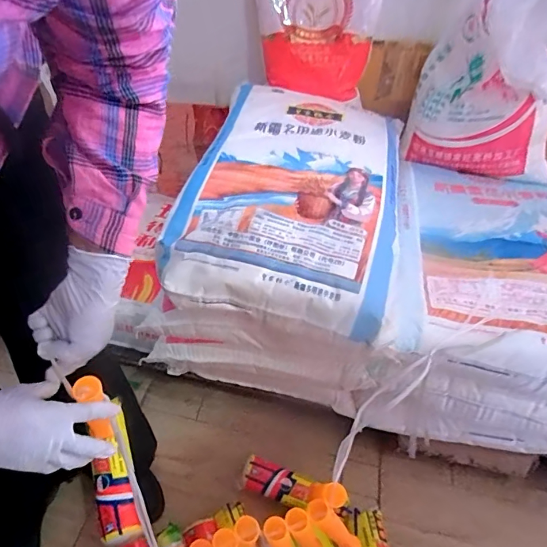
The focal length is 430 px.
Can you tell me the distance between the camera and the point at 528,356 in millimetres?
747

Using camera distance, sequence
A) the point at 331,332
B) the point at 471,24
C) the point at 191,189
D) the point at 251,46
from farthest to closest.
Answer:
the point at 251,46 → the point at 471,24 → the point at 191,189 → the point at 331,332

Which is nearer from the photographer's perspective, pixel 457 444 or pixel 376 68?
pixel 457 444

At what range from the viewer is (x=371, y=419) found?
3.048 ft

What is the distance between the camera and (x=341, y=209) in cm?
76.3

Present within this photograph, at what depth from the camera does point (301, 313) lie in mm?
693

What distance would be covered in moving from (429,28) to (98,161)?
3.248 ft

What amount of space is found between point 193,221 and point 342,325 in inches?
12.17

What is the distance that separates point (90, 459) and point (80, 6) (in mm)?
428

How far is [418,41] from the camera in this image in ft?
3.652

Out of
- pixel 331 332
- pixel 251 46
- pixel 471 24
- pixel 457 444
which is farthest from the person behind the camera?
pixel 251 46

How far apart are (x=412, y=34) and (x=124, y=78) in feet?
3.189

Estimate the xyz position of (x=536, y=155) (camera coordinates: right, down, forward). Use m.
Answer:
(0.593, -0.265, 1.100)

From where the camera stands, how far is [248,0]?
110.0cm

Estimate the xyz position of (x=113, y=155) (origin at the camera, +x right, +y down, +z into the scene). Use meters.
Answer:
(-0.145, -0.106, 0.379)

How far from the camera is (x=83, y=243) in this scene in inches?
16.05

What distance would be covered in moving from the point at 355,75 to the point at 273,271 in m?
0.652

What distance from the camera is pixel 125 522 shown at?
2.047ft

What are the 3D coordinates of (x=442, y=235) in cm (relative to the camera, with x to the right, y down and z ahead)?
(34.2, -7.4, 95.5)

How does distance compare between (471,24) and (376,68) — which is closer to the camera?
(471,24)

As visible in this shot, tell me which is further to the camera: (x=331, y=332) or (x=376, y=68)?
(x=376, y=68)

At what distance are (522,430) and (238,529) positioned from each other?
1.829ft

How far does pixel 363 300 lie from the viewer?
2.342 feet
